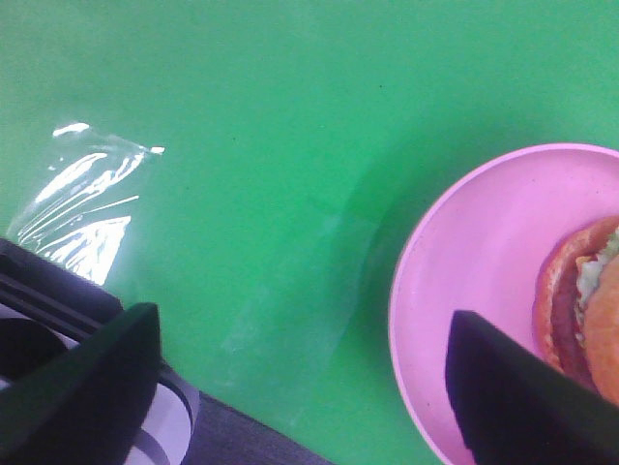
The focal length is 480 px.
Operator: In this picture, the burger is left of the gripper or right?
Robot: right
Operator: depth from camera for the burger
Robot: about 10.1 inches
Operator: lateral delta fingertips to the pink plate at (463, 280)
Robot: 3.6 inches to the right
Operator: Report the distance the pink plate lies ahead of the fingertips along the gripper's heading.
Robot: about 5.7 inches
